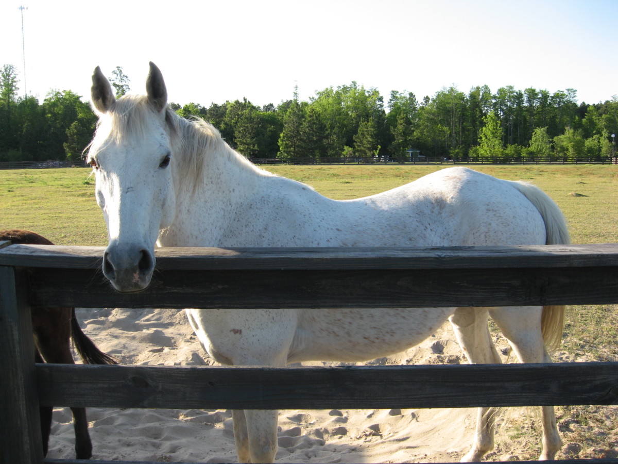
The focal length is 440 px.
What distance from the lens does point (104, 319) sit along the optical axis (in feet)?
18.4

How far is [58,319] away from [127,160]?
1.75 meters

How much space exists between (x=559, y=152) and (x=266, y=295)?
80079 mm

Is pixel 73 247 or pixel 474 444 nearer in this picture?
pixel 73 247

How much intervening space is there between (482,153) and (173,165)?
7879 centimetres

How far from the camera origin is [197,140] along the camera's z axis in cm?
259

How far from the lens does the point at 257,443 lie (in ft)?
8.14

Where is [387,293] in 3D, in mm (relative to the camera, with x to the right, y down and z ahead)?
(309, 243, 1749)

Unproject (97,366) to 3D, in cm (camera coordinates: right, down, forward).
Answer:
(-84, 53, 174)

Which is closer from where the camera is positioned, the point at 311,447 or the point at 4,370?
the point at 4,370

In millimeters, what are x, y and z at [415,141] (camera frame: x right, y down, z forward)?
(18943, -16021, 78375)

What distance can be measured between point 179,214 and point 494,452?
115 inches

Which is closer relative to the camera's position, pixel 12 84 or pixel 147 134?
pixel 147 134

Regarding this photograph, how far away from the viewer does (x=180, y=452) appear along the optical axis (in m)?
3.30

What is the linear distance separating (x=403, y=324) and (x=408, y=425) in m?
1.33

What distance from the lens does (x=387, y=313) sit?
290cm

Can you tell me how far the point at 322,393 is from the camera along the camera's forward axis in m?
1.74

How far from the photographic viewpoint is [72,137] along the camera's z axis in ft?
140

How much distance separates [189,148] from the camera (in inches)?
100

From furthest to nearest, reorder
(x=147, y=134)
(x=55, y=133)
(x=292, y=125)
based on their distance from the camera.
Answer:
1. (x=292, y=125)
2. (x=55, y=133)
3. (x=147, y=134)

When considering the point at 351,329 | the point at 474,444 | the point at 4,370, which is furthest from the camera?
the point at 474,444

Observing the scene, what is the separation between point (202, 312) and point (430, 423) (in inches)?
94.2

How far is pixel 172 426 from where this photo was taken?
3.63m
